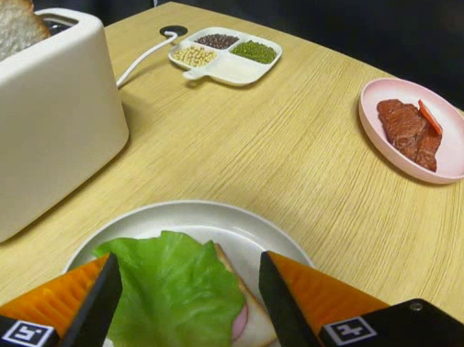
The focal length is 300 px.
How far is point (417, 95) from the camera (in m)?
0.367
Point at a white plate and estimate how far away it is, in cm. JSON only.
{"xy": [192, 222], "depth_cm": 24.7}
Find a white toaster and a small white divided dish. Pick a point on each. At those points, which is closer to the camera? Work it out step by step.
White toaster: pixel (8, 135), depth: about 18.8 cm
Small white divided dish: pixel (225, 54), depth: about 44.9 cm
Depths: 18.8 < 44.9
Closer: white toaster
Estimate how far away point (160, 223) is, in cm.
24.4
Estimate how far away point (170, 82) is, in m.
0.425
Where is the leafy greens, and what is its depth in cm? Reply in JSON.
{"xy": [174, 309], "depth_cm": 17.4}
